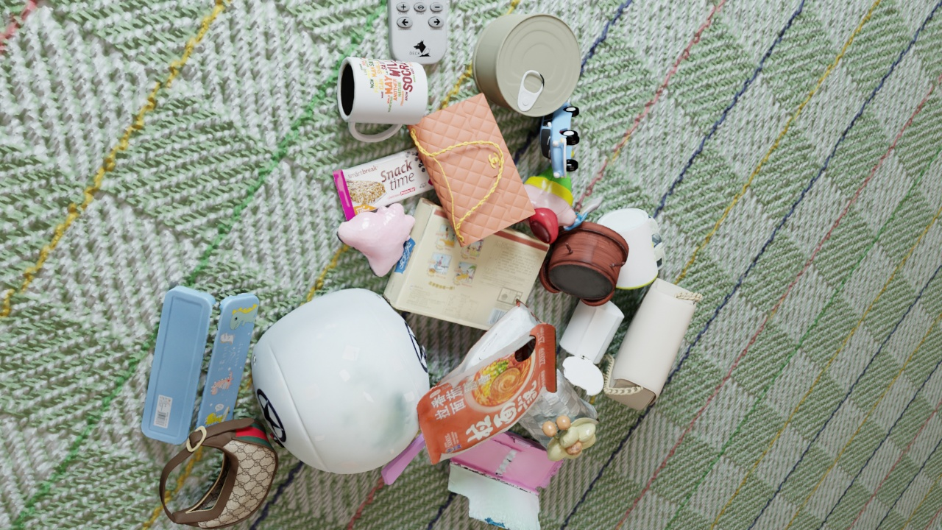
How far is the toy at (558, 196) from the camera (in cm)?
97.3
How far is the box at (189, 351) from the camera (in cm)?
85.0
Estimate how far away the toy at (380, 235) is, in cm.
89.6
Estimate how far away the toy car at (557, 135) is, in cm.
92.7
